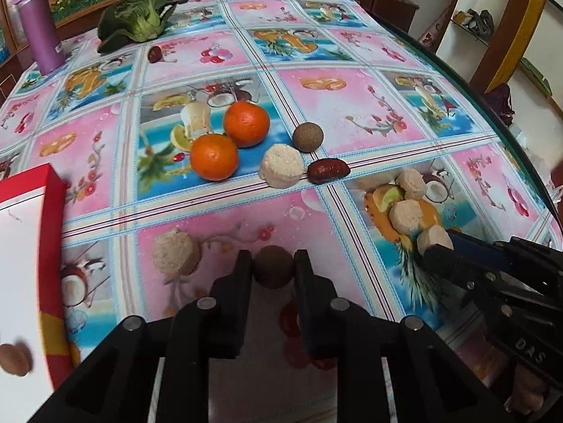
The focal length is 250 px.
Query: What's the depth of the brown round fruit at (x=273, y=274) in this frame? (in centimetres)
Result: 10.9 centimetres
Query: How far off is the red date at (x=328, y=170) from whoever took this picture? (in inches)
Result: 6.3 inches
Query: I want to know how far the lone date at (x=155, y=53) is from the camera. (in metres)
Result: 0.242 metres
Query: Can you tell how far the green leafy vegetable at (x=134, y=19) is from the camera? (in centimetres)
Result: 24.6 centimetres
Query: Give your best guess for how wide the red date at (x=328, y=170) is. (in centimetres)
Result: 1.7 centimetres
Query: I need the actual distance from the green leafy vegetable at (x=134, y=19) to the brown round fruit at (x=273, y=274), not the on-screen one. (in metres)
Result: 0.382 metres
